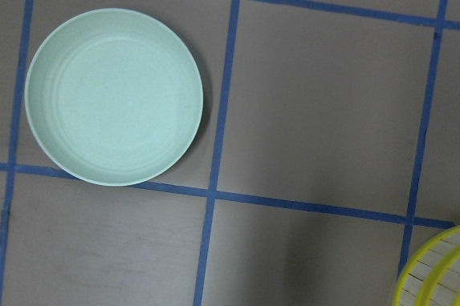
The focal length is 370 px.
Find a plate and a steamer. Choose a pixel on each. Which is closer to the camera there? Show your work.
Plate: pixel (111, 96), depth ≈ 44.0 cm
Steamer: pixel (457, 287), depth ≈ 34.5 cm
Comparison: 34.5 < 44.0
Closer: steamer
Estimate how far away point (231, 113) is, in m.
0.45
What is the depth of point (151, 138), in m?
0.44
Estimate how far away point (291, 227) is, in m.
0.45
